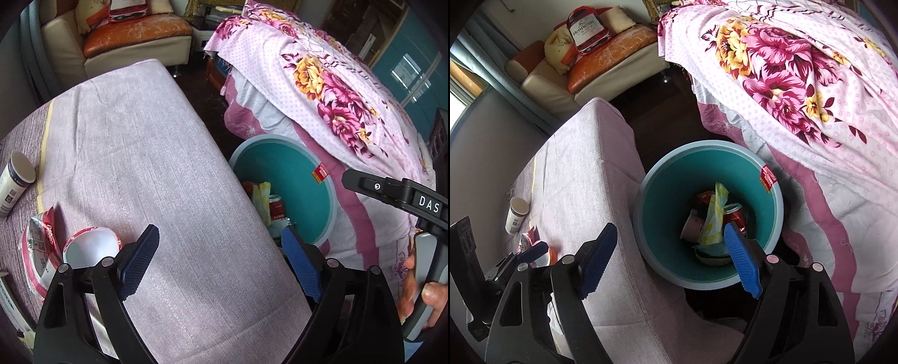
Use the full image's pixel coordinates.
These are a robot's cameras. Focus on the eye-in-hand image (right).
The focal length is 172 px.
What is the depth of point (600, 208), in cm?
23.6
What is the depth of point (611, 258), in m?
0.199
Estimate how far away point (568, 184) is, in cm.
28.9
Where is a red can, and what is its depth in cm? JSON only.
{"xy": [737, 217], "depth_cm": 34.1}
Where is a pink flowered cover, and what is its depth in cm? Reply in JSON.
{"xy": [800, 84], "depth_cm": 13.9}
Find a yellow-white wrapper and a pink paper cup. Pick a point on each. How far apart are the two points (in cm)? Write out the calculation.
Yellow-white wrapper: pixel (715, 221), depth ≈ 35.0 cm
Pink paper cup: pixel (692, 227), depth ≈ 37.9 cm
Offset across the image ≈ 4.8 cm
Depth offset = 37.9 - 35.0 = 2.9 cm
Distance = √(offset across the image² + depth offset²) = √(4.8² + 2.9²) = 5.6 cm
